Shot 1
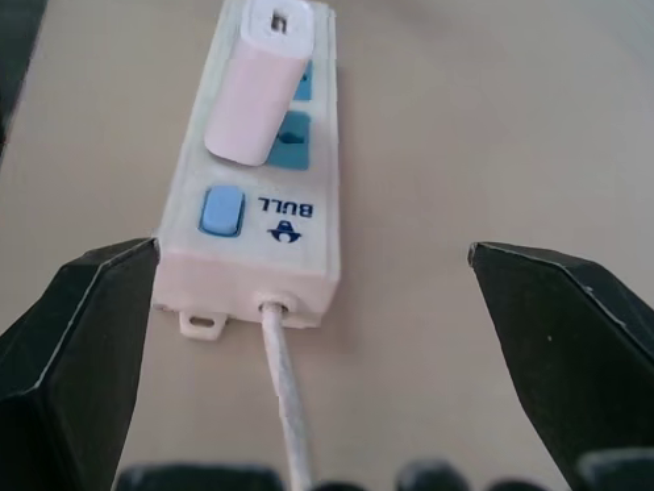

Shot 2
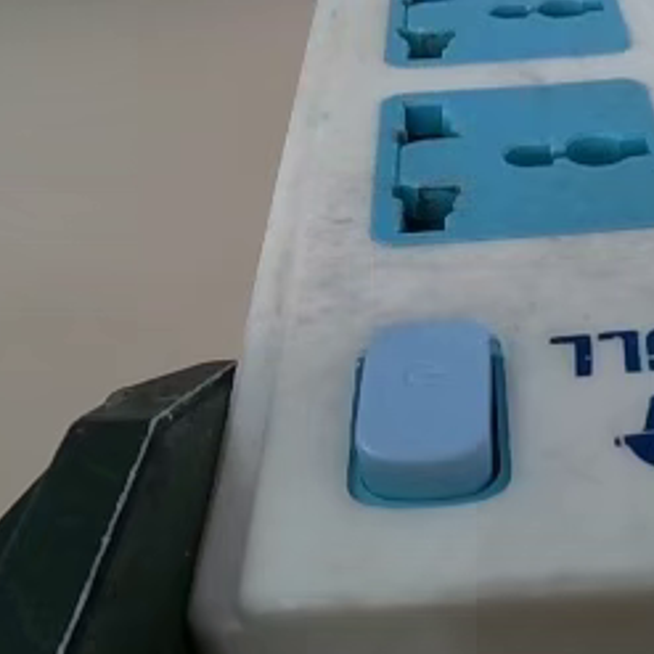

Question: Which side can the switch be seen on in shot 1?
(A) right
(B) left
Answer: (B)

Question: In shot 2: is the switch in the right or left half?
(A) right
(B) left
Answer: (A)

